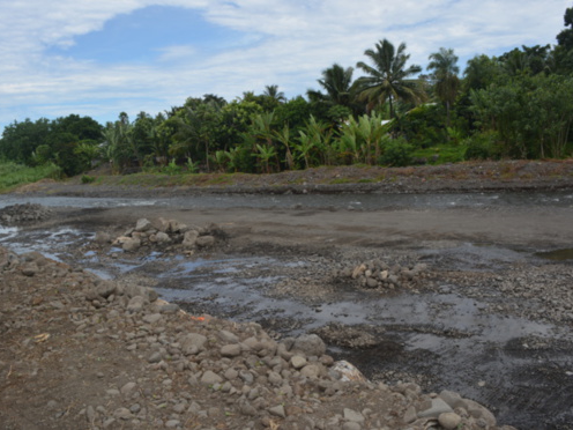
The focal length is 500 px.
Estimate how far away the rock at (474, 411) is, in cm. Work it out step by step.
Opposite edges: (458, 399), (495, 425)
Physical size ≈ 39.8 cm
Apparent size = √((495 − 458)² + (425 − 399)²) = 45 px
Distance = focal length × physical size / apparent size = 500 × 39.8 / 45 = 442.2 cm
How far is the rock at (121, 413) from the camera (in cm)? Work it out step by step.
Opposite edges: (113, 414), (132, 414)
Physical size ≈ 16.9 cm
Apparent size = 132 − 113 = 19 px
Distance = focal length × physical size / apparent size = 500 × 16.9 / 19 = 444.7 cm
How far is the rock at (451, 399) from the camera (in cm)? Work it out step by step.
Opposite edges: (441, 391), (458, 405)
Physical size ≈ 20.2 cm
Apparent size = √((458 − 441)² + (405 − 391)²) = 22 px
Distance = focal length × physical size / apparent size = 500 × 20.2 / 22 = 459.1 cm
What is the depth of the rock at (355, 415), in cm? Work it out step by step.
Opposite edges: (343, 414), (364, 418)
Physical size ≈ 18.3 cm
Apparent size = √((364 − 343)² + (418 − 414)²) = 21 px
Distance = focal length × physical size / apparent size = 500 × 18.3 / 21 = 435.7 cm
